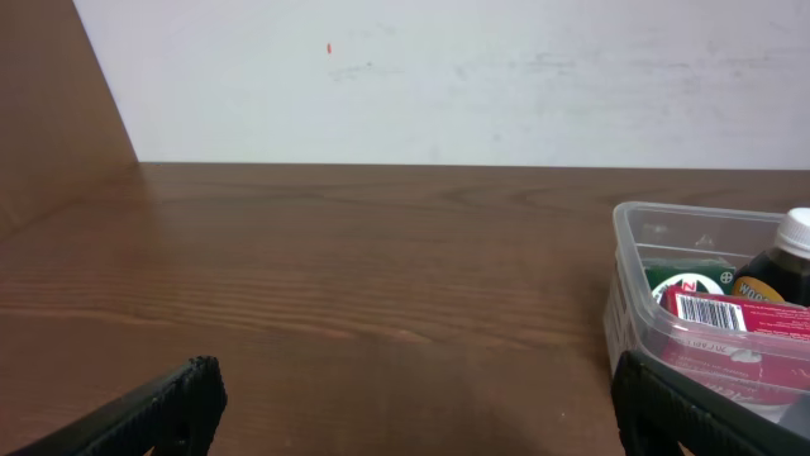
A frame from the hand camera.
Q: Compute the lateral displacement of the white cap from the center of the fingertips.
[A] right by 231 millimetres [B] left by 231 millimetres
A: [A]
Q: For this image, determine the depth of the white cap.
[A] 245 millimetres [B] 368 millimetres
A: [A]
